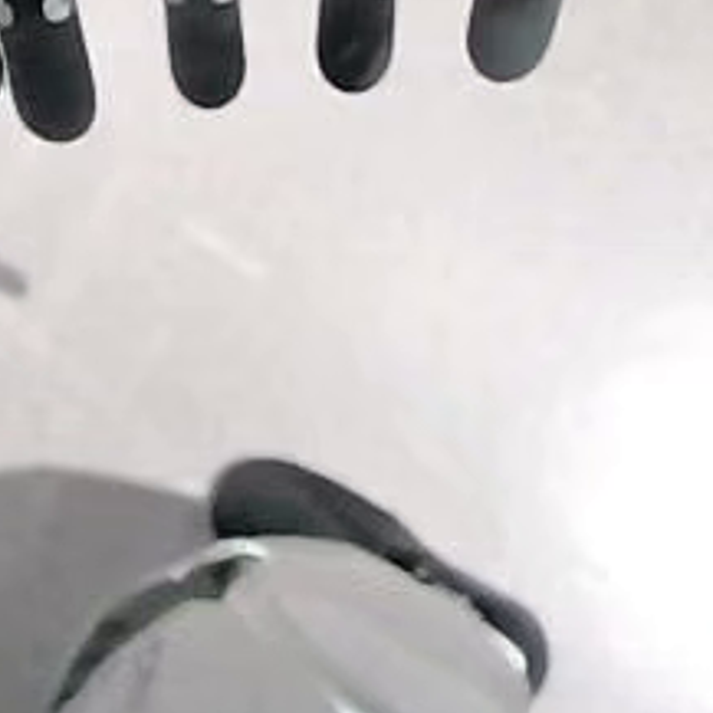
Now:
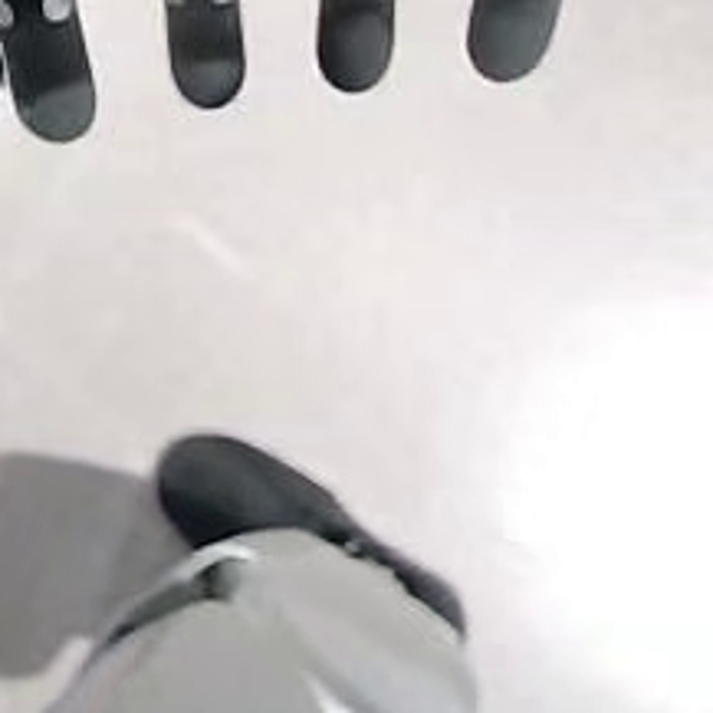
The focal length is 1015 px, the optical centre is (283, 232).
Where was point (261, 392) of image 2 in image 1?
[315, 412]
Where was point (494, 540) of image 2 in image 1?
[570, 562]
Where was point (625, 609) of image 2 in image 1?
out of view
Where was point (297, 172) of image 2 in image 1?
[344, 181]
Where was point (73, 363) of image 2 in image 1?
[120, 387]
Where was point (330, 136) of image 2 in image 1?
[377, 142]
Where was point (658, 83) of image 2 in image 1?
out of view
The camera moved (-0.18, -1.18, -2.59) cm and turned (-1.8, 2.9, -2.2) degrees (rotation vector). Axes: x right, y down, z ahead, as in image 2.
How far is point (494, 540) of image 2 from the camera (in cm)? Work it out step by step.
Match in image 1: (570, 562)
Lens distortion: small
Corrected for the turn = (570, 562) rotated by (1.8, -2.9, 2.2) degrees = (501, 533)
Disparity in x = 501 − 494 = 7 px, too small to triangulate
Depth ≈ 62.0 cm
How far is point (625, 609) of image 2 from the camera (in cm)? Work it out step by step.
Match in image 1: out of view, so can't triangulate
Depth ≈ 61.1 cm
